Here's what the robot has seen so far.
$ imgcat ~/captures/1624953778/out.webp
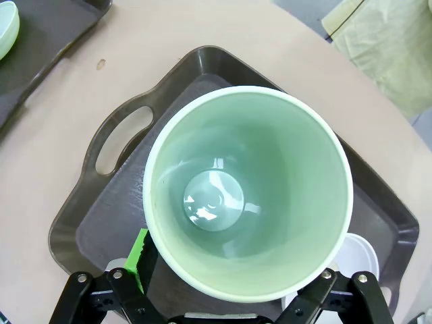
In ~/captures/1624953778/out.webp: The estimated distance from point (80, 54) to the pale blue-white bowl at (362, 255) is 41.2 centimetres.
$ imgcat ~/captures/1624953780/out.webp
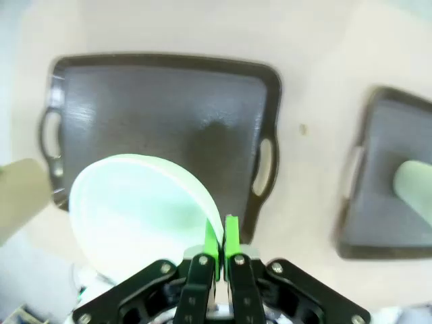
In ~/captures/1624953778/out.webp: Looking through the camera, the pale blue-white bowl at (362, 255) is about 22.0 centimetres away.
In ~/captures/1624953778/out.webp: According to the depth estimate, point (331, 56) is 30.7 centimetres from the camera.
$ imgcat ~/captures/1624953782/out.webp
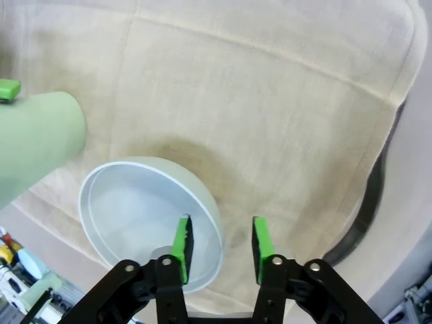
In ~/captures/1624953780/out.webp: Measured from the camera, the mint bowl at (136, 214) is 17.3 centimetres away.
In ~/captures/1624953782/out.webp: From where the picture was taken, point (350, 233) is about 15.1 centimetres away.
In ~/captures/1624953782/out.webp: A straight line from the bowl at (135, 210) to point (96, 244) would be 4.3 centimetres long.
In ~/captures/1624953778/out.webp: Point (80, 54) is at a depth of 26.1 centimetres.
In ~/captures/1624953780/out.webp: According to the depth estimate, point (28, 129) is 41.1 centimetres from the camera.
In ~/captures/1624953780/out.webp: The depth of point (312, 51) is 31.1 centimetres.
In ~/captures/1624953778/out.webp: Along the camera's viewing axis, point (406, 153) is 30.2 centimetres out.
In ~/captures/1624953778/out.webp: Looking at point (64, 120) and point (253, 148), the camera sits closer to point (253, 148).
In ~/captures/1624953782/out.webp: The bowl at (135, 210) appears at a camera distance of 17.9 centimetres.
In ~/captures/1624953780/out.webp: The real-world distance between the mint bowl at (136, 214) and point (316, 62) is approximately 31.1 centimetres.
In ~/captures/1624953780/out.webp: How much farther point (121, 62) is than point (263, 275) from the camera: 23.9 centimetres.
